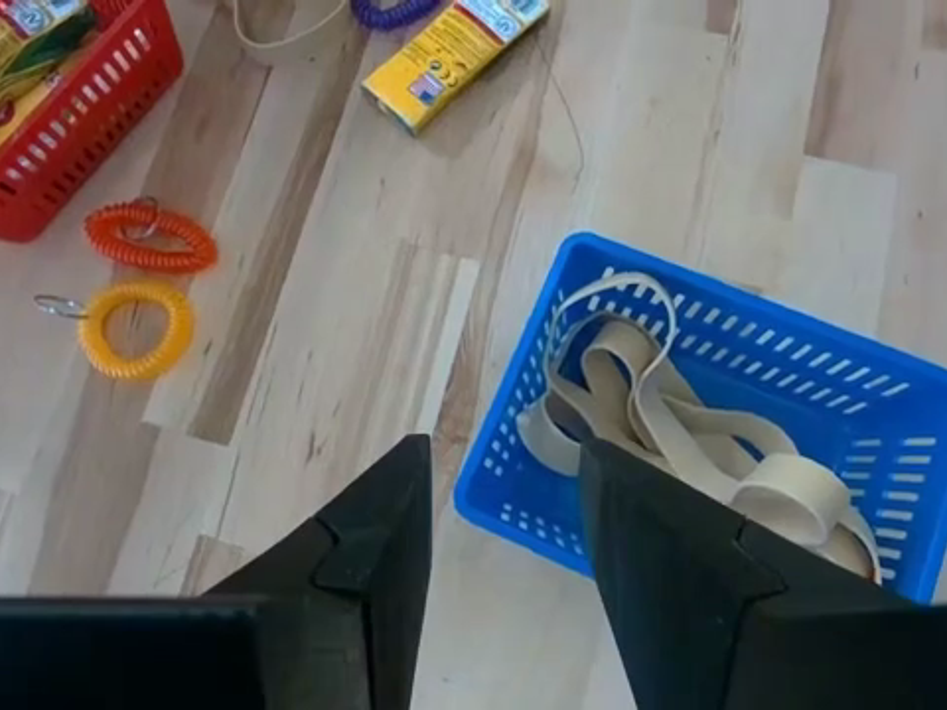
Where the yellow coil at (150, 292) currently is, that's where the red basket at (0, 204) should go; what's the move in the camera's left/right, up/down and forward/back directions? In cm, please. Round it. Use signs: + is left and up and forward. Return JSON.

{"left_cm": -6, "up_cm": -4, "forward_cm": 2}

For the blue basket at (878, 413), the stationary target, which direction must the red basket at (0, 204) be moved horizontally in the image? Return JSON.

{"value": "right"}

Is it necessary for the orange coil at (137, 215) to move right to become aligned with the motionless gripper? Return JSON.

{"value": true}

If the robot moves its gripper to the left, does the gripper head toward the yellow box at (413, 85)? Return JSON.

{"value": true}

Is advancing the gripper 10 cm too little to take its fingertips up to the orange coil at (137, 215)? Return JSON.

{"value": true}

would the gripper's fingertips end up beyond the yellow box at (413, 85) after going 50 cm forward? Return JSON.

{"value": true}

